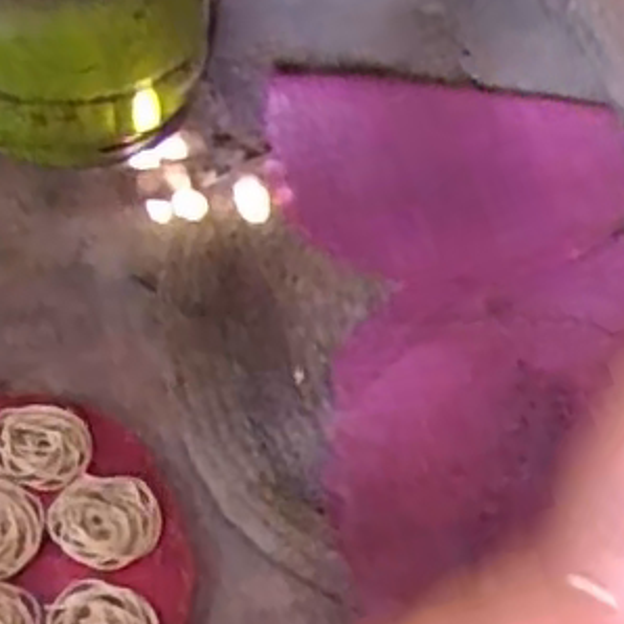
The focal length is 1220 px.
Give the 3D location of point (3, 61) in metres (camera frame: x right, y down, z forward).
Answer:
(-0.256, -0.207, 1.002)

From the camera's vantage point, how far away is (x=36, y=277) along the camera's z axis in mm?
973

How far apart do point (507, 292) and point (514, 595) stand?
83.0cm

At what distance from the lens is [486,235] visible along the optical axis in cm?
111.3

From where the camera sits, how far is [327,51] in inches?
57.94

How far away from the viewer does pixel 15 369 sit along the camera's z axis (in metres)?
0.931

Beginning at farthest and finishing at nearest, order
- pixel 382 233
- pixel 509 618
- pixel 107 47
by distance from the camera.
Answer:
1. pixel 382 233
2. pixel 107 47
3. pixel 509 618

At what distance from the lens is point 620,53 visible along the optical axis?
1.223m

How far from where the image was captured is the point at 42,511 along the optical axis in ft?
2.764

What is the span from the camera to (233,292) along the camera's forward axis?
1.023 m

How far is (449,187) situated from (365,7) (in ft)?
1.371

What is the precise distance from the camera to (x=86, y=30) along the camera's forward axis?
994 millimetres

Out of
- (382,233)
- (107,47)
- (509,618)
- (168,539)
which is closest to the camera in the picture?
(509,618)

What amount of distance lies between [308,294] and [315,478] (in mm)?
184

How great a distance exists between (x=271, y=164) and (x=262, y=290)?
0.177m

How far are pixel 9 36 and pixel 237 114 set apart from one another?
0.314m

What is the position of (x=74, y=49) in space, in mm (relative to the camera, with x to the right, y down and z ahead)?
(-196, -217, 999)

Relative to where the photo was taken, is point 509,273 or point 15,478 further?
point 509,273

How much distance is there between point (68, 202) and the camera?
1.089 meters

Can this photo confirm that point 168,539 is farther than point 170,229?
No

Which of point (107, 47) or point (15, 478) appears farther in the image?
point (107, 47)

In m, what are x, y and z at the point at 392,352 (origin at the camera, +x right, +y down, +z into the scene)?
(0.064, 0.032, 0.971)

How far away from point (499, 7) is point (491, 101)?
0.670 feet
